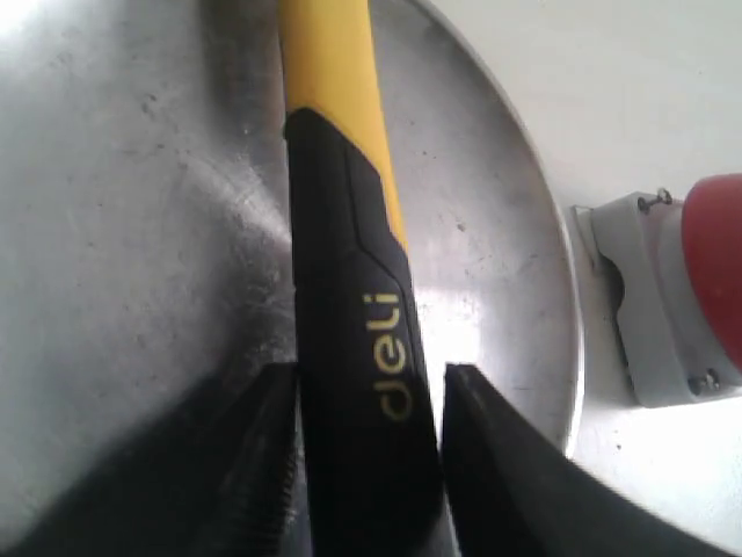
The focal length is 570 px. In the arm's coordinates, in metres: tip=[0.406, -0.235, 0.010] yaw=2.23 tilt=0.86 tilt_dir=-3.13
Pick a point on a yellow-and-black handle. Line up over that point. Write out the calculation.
Yellow-and-black handle: at (369, 434)
Spot straight below the gripper: (376, 405)
Error right in the picture ≈ -0.011 m
Error up in the picture ≈ -0.006 m
Picture right, in the arm's axes = (cos(yaw), sin(yaw)) = (cos(2.23), sin(2.23)) = (-0.612, 0.790)
Picture up, in the arm's axes = (-sin(yaw), cos(yaw)) = (-0.790, -0.612)
Move = error right × picture right + error up × picture up = -0.011 × (-0.612, 0.790) + (-0.006) × (-0.790, -0.612) = (0.011, -0.005) m
Target = tip + move = (0.406, -0.235) + (0.011, -0.005) = (0.417, -0.240) m
Length of the move = √(0.011² + (-0.005)²) = 0.012 m
Lined up already (within 0.02 m)? 0.012 < 0.02, so yes
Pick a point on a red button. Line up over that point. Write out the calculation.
Red button: at (712, 209)
Spot straight below the gripper: (376, 405)
Error right in the picture ≈ 0.141 m
Error up in the picture ≈ 0.071 m
Picture right, in the arm's axes = (cos(yaw), sin(yaw)) = (cos(2.23), sin(2.23)) = (-0.612, 0.790)
Picture up, in the arm's axes = (-sin(yaw), cos(yaw)) = (-0.790, -0.612)
Move = error right × picture right + error up × picture up = 0.141 × (-0.612, 0.790) + 0.071 × (-0.790, -0.612) = (-0.142, 0.068) m
Target = tip + move = (0.406, -0.235) + (-0.142, 0.068) = (0.264, -0.167) m
Length of the move = √((-0.142)² + 0.068²) = 0.157 m
Lined up already (within 0.02 m)? 0.157 ≥ 0.02, so no
